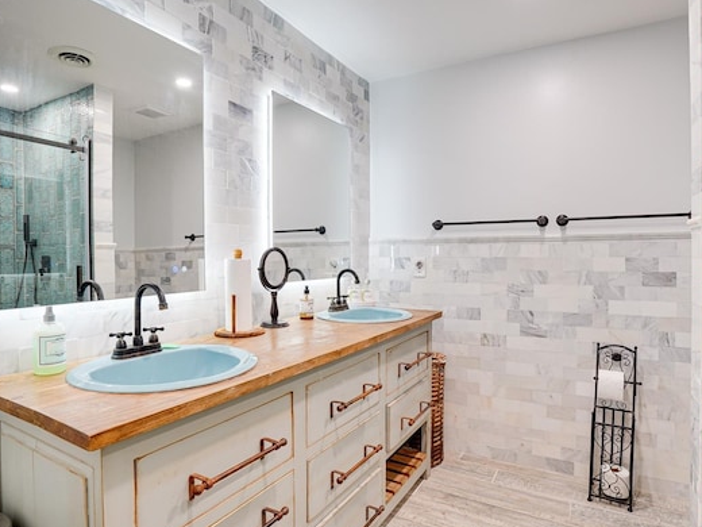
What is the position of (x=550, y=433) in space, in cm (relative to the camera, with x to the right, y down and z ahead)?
(116, 98, 246)

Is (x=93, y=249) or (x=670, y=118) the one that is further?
(x=670, y=118)

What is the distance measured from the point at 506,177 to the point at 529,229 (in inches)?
13.4

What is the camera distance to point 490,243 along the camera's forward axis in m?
2.61

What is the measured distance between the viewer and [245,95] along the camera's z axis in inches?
79.8

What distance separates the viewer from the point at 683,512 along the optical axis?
2097 millimetres

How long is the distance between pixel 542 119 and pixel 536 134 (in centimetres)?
9

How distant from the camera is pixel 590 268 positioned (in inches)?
92.5

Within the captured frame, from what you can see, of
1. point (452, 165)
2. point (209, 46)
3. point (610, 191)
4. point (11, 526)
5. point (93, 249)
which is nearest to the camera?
point (11, 526)

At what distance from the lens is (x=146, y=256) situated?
64.6 inches

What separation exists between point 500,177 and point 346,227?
3.31 feet

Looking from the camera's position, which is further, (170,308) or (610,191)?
(610,191)

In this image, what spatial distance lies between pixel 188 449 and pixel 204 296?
2.93 feet

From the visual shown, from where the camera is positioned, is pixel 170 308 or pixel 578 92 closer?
pixel 170 308

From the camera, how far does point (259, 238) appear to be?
2135 millimetres

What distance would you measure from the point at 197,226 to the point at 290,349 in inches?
27.5

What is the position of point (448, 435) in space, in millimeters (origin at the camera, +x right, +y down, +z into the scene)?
(633, 1107, 2753)

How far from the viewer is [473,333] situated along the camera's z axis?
2.66 m

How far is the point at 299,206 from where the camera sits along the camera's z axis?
95.6 inches

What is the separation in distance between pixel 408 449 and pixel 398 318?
0.85 m

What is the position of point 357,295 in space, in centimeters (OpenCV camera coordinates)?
(4, 19, 259)

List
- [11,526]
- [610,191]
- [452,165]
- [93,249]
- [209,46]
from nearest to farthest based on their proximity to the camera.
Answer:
1. [11,526]
2. [93,249]
3. [209,46]
4. [610,191]
5. [452,165]

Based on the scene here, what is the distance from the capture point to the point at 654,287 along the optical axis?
2.20 meters
